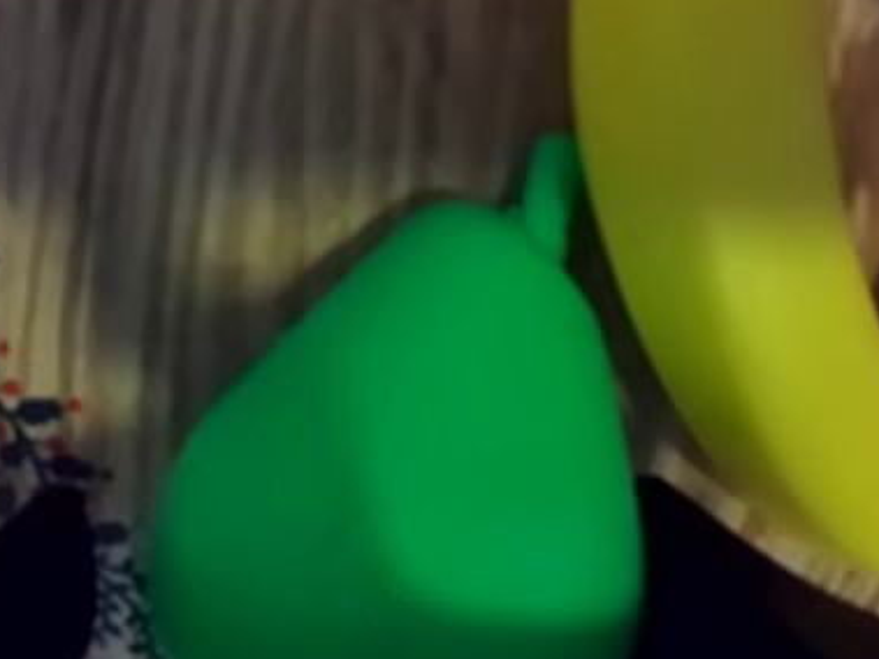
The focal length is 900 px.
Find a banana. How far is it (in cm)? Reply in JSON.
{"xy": [724, 207], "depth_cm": 10.2}
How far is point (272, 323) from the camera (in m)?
0.144
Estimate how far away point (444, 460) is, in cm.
10.4
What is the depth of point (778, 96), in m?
0.098
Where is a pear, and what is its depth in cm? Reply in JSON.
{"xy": [409, 423], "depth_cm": 10.5}
